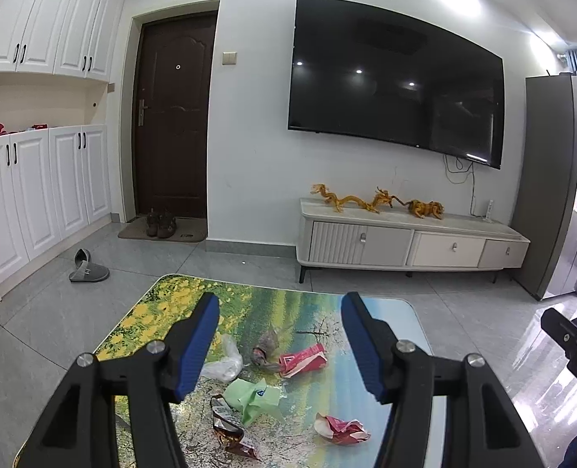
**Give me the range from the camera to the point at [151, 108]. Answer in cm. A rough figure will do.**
189 centimetres

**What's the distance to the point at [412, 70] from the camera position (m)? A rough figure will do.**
1.16 metres

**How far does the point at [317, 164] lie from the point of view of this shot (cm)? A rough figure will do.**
146 centimetres

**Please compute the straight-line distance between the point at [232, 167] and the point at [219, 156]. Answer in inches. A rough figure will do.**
4 inches

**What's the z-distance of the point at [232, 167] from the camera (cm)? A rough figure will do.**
149 centimetres

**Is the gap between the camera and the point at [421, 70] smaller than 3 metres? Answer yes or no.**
yes

